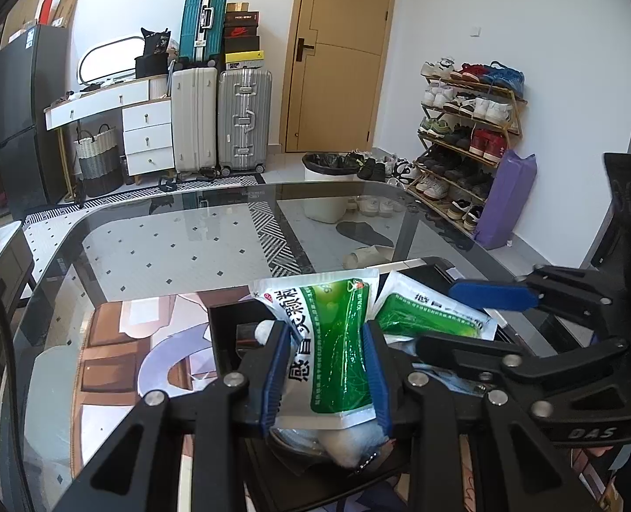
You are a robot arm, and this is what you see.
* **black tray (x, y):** <224, 335>
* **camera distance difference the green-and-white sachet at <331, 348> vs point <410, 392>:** 4.4 cm
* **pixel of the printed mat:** <123, 361>
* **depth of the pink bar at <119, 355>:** not in this picture
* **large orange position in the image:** large orange not visible
